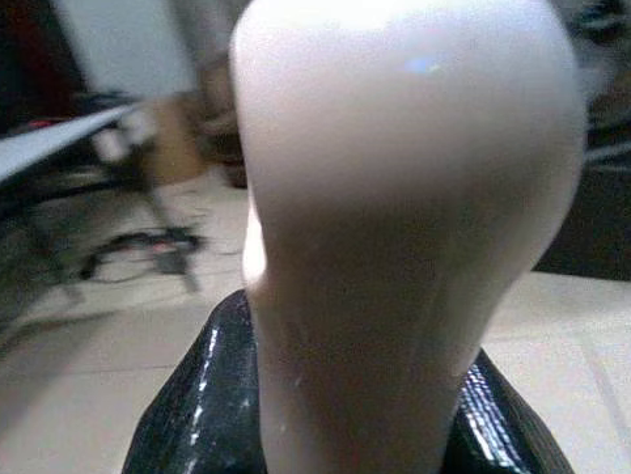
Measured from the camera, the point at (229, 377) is 60mm away.
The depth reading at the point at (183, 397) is 59mm.
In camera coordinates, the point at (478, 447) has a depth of 58mm.
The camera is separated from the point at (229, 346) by 63mm.
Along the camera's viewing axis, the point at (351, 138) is 47mm out.
